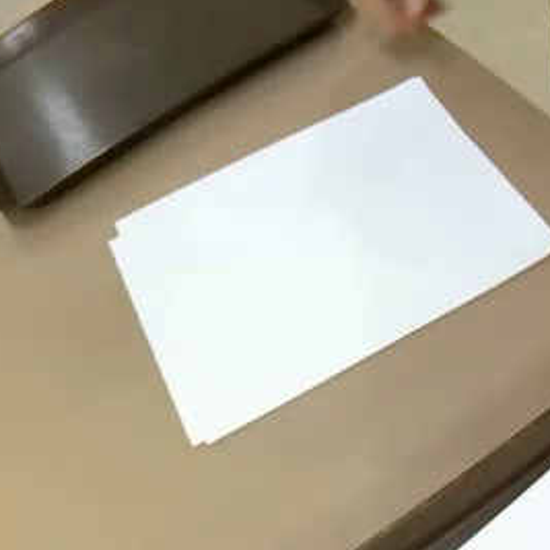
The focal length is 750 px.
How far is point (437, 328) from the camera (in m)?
0.511
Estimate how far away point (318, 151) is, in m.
0.605
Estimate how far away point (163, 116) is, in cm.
64.0
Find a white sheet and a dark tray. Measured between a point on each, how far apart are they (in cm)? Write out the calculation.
White sheet: at (293, 262), depth ≈ 56.4 cm
Dark tray: at (211, 1), depth ≈ 73.1 cm
Offset across the image ≈ 31.9 cm
Depth offset = 73.1 - 56.4 = 16.7 cm
Straight-line distance = sqrt(offset across the image^2 + depth offset^2) = sqrt(31.9^2 + 16.7^2) = 36.0 cm
